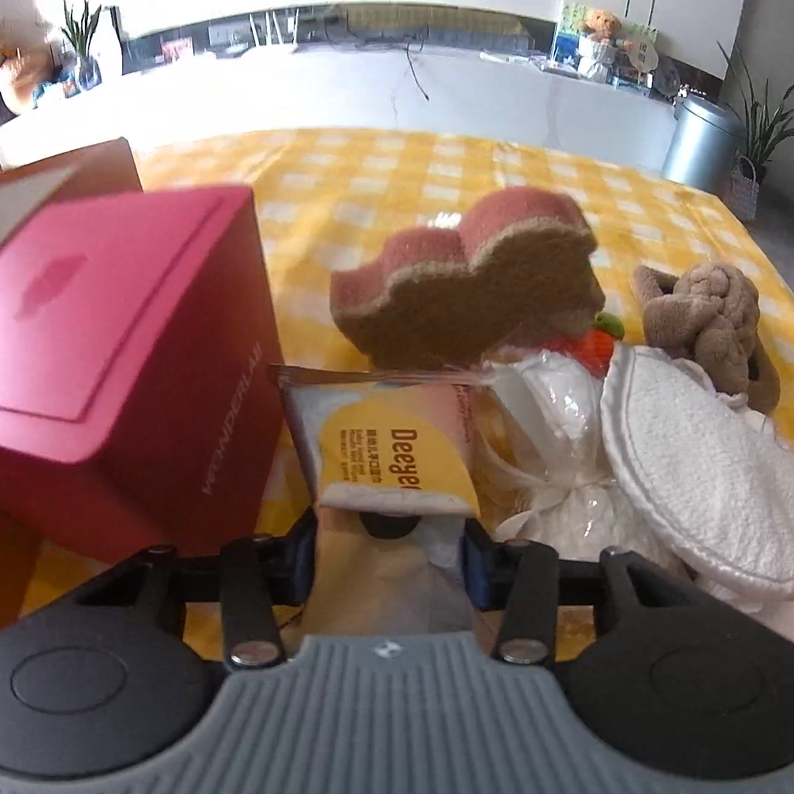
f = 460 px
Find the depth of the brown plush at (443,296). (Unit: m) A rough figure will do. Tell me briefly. I'd estimate 0.19 metres.
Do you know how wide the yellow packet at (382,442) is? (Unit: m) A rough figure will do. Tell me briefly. It measures about 0.05 metres.
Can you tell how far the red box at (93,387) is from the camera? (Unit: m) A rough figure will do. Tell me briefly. It's about 0.09 metres away.
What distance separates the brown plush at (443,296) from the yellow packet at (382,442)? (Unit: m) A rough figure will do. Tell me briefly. I get 0.09 metres.
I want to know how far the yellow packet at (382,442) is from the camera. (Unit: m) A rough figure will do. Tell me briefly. It's about 0.12 metres away.
